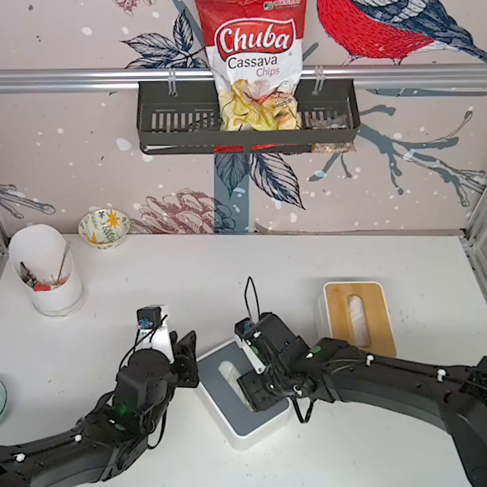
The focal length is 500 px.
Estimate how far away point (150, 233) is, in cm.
126.1
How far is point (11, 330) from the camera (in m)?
1.074
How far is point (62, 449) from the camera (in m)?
0.559
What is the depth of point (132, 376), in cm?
65.4
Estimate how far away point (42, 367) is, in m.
1.007
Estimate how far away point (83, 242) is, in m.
1.173
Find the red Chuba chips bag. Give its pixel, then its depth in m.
(256, 37), 0.806 m
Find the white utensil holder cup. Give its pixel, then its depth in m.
(42, 255), 1.018 m
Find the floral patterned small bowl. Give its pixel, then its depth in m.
(100, 227), 1.227 m
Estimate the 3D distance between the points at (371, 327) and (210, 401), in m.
0.339
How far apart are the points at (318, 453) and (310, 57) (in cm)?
74.2
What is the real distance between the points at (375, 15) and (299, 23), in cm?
18.1
